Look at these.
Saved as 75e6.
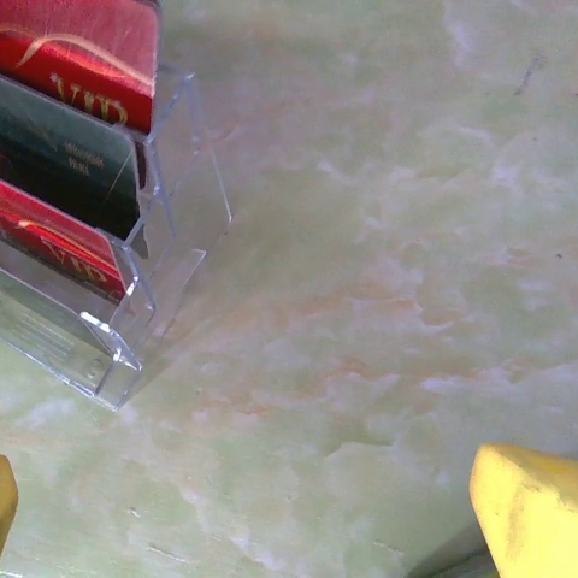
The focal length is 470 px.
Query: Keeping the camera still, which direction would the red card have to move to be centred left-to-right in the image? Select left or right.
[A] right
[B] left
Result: [A] right
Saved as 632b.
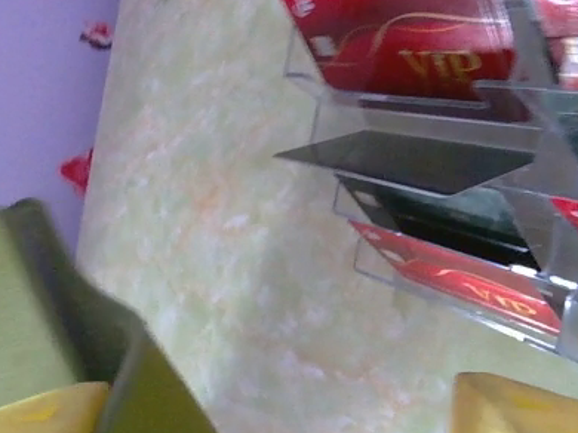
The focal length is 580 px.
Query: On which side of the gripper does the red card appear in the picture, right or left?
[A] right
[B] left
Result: [A] right
